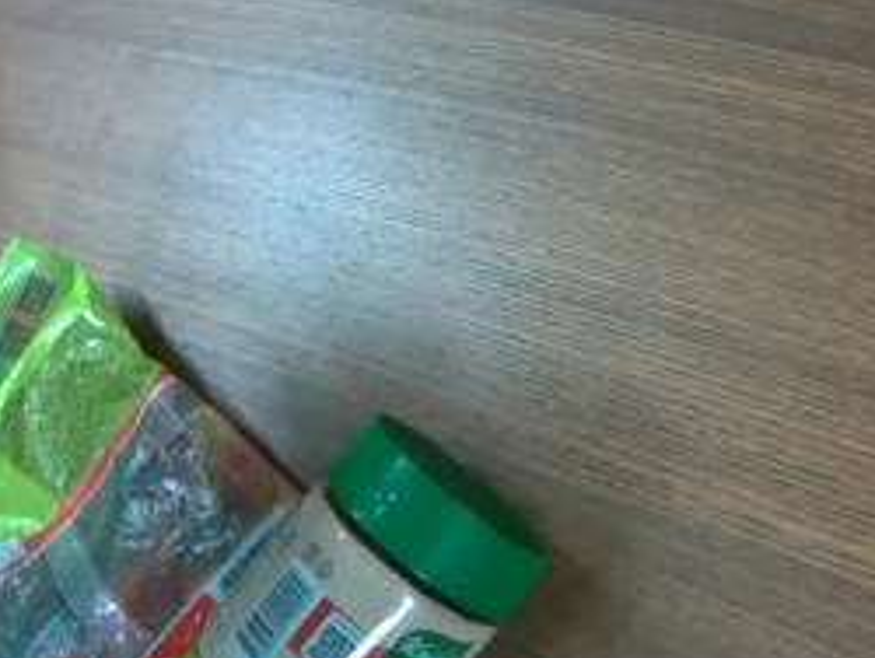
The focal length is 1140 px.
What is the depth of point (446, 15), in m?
0.416
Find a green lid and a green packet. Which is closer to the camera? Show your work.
Green lid: pixel (439, 523), depth ≈ 29.7 cm
Green packet: pixel (57, 540), depth ≈ 38.3 cm
Compare the depths: 29.7 < 38.3
Answer: green lid
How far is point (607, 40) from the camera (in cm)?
39.3
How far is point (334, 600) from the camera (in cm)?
29.6
